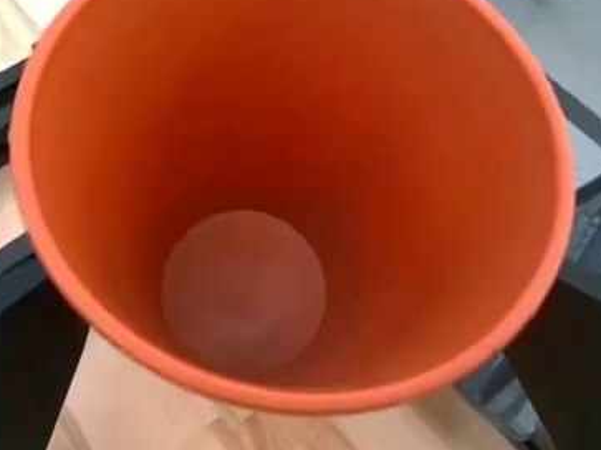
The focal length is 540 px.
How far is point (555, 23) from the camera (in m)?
1.371
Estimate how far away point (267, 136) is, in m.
0.129
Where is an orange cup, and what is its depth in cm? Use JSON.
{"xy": [290, 153], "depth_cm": 13.4}
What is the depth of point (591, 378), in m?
0.077
